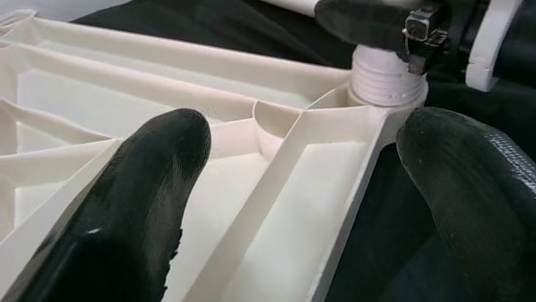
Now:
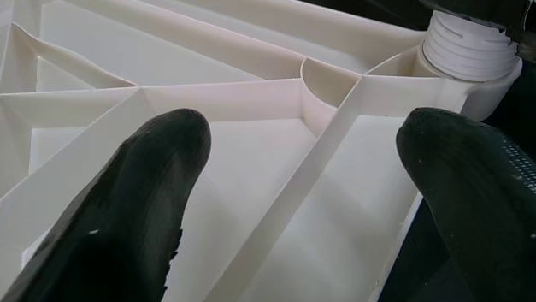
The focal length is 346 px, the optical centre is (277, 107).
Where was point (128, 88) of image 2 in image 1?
[105, 141]
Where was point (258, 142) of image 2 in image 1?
[223, 175]
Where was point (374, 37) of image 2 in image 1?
[316, 77]
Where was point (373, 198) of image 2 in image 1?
[320, 209]
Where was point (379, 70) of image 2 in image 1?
[318, 105]
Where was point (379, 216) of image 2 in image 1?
[326, 224]
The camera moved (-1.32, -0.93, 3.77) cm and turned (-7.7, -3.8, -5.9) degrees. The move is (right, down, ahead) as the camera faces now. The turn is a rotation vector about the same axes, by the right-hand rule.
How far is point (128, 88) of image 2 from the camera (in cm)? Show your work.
Match in image 1: (105, 141)
Lens distortion: small
With the camera's turn undone = (105, 141) rotated by (7.7, 3.8, 5.9) degrees = (133, 78)
Parallax in y = 78 - 88 = -10 px
Pixels from centre = 78 - 107 = -29 px
Depth = (focal length · move down - pixels from centre · move ahead) / parallax = (346 · (-0.93) - (-29) · 3.77) / (-10) = (-321.78 - (-109.33)) / (-10) = -212.45 / (-10) = 21.2 cm
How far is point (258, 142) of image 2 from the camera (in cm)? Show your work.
Match in image 1: (223, 175)
Lens distortion: small
With the camera's turn undone = (223, 175) rotated by (7.7, 3.8, 5.9) degrees = (243, 123)
Parallax in y = 123 - 142 = -19 px
Pixels from centre = 123 - 107 = 16 px
Depth = (focal length · move down - pixels from centre · move ahead) / parallax = (346 · (-0.93) - 16 · 3.77) / (-19) = (-321.78 - 60.32) / (-19) = -382.1 / (-19) = 20.1 cm
